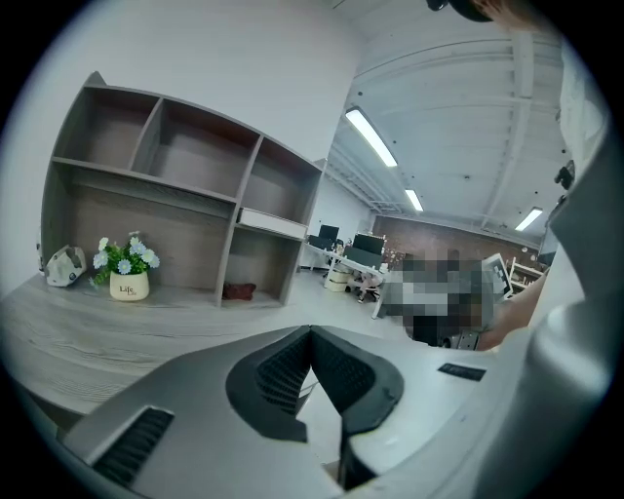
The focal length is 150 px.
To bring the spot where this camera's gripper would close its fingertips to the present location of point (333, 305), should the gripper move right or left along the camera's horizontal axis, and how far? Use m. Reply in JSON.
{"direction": "right", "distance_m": 0.344}

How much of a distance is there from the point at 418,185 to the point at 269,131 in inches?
153.25

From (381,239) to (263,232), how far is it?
2.317 meters

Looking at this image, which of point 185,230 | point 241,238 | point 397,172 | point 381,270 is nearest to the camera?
point 185,230

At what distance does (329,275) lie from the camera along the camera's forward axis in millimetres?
3276

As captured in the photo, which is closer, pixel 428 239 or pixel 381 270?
pixel 381 270

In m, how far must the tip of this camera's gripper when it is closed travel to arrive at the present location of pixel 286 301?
0.515

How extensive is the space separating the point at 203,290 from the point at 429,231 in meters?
5.469

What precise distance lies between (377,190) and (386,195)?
0.439 metres

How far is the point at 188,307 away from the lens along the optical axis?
1.151ft

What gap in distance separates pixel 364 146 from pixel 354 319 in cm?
298.8

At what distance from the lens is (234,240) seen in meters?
0.518

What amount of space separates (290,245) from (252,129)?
435 mm

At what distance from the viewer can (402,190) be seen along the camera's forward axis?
3.370m

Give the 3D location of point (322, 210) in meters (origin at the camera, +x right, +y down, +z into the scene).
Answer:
(0.231, -1.000, 3.699)

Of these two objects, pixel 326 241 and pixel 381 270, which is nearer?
pixel 381 270

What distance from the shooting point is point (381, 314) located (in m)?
2.329

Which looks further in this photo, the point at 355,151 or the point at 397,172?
the point at 397,172

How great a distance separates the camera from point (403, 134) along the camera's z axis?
176.3cm

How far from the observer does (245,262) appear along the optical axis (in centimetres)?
56.7

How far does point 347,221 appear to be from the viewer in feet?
14.152

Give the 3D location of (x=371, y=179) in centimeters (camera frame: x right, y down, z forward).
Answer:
(146.5, -172.8, 333.8)

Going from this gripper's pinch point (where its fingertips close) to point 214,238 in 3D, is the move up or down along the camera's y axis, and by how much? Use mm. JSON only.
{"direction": "up", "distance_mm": 92}

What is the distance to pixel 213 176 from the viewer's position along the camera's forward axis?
0.414m

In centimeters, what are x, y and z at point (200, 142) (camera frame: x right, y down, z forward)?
(-37.5, -35.3, 35.4)

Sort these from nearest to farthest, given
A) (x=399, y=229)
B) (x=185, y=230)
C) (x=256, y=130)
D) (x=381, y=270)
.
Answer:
(x=256, y=130)
(x=185, y=230)
(x=381, y=270)
(x=399, y=229)

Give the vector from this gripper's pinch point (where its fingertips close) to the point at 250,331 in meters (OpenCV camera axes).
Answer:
(-0.186, 0.181, 0.255)
